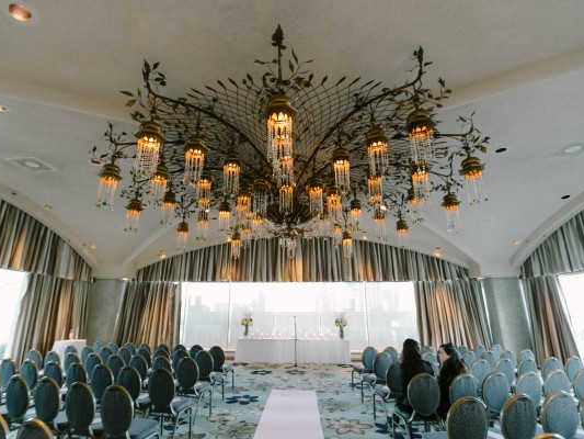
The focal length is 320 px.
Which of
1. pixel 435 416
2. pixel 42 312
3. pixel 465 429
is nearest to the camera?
pixel 465 429

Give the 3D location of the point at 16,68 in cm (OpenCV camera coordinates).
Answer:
(-294, -161, 330)

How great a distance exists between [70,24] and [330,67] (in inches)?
99.0

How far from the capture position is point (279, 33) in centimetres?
264

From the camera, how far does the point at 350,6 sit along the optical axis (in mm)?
2766

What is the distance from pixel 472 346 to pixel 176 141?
10731 millimetres

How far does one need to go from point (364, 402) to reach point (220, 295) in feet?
22.3

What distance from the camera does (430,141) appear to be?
113 inches

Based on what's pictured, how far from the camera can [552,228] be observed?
27.1 ft

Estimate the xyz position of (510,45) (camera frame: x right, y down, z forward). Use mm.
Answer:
(2185, -1744, 3224)

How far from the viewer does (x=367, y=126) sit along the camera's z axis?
442cm

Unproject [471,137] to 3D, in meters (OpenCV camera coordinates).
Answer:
(2.68, -1.22, 4.78)

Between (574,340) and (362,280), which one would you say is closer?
(574,340)

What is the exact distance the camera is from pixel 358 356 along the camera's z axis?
34.3 feet

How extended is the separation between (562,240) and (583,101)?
18.3 ft

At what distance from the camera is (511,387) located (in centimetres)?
477

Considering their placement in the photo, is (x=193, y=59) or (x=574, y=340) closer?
(x=193, y=59)

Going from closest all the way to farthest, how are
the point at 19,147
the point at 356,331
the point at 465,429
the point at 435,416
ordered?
the point at 465,429 < the point at 435,416 < the point at 19,147 < the point at 356,331

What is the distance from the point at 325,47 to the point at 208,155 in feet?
8.41

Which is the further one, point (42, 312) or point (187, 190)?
point (42, 312)

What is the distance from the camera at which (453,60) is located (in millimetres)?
3422

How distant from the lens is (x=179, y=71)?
11.4 ft

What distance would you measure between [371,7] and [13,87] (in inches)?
152
